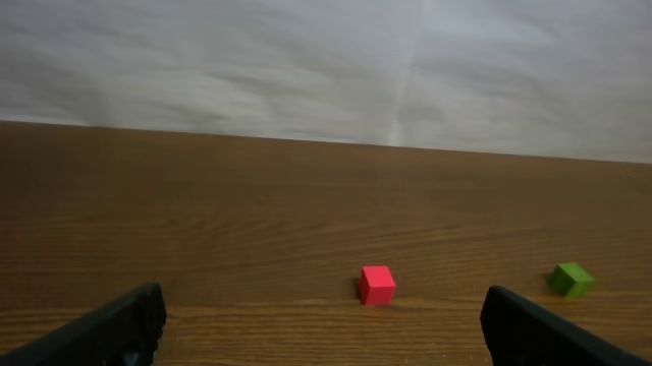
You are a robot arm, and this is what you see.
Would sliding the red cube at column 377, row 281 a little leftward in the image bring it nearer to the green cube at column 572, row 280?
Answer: no
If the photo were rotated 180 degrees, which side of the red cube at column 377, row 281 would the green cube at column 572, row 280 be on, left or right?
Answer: left
